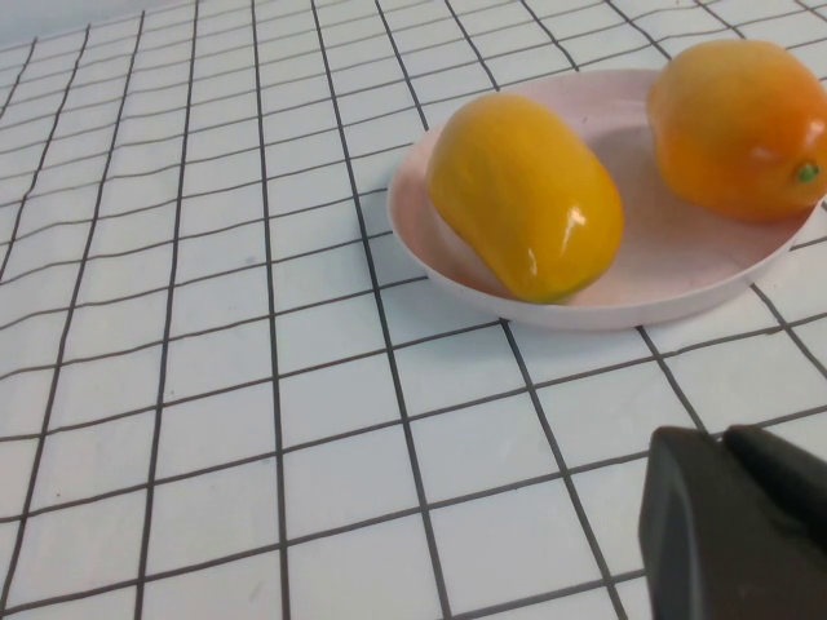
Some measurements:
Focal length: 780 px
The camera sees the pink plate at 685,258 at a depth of 32cm.
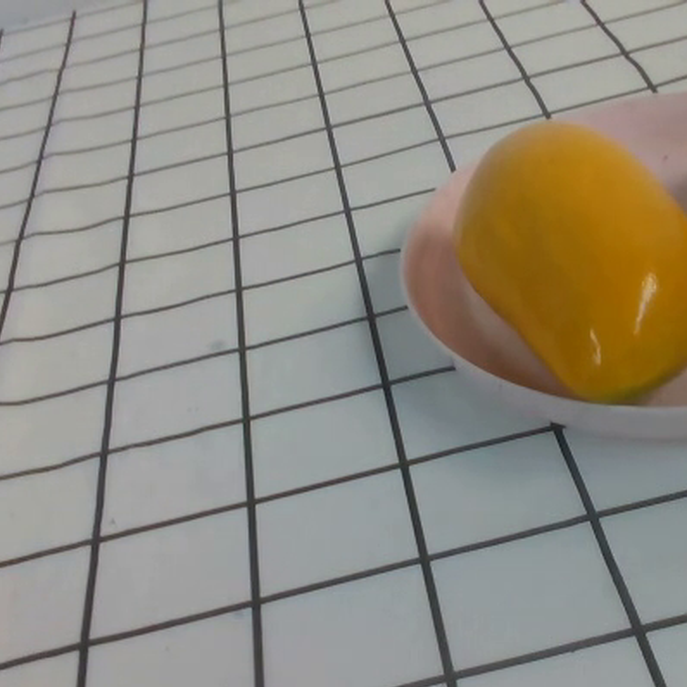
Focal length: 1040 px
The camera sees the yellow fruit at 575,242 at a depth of 29cm.
